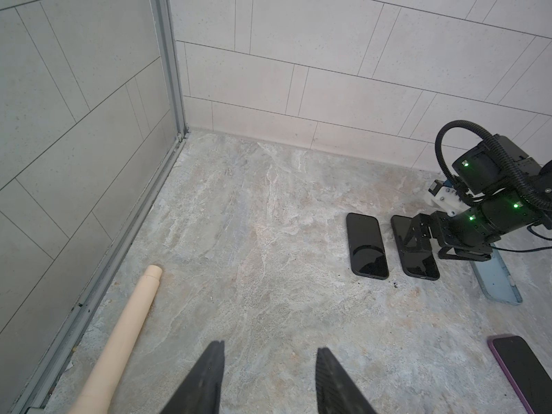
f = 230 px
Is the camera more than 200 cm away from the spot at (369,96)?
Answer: No
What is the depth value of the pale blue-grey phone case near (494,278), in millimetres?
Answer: ~510 mm
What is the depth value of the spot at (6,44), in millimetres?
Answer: ~254 mm
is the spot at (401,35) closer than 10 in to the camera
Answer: No
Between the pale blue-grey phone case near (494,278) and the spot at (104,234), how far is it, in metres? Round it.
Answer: ~0.82 m
